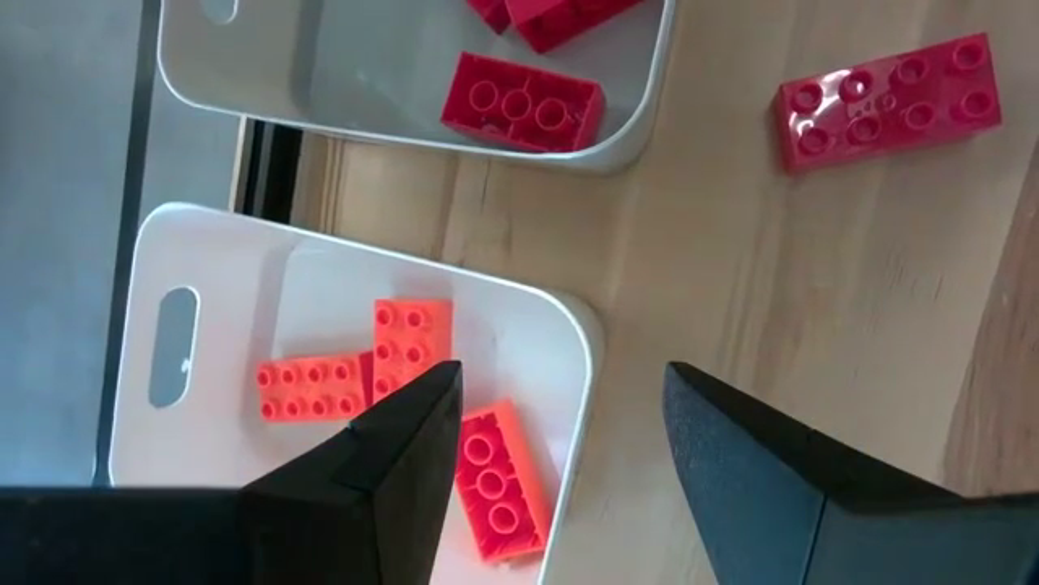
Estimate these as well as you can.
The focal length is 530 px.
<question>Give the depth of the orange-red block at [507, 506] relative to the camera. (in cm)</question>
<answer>22.6 cm.</answer>
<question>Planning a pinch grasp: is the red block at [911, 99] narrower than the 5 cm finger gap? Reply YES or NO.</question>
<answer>YES.</answer>
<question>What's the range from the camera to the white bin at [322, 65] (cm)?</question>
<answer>26.6 cm.</answer>
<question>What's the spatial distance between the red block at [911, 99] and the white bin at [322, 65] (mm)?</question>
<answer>257 mm.</answer>
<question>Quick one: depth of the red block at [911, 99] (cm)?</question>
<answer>17.9 cm.</answer>
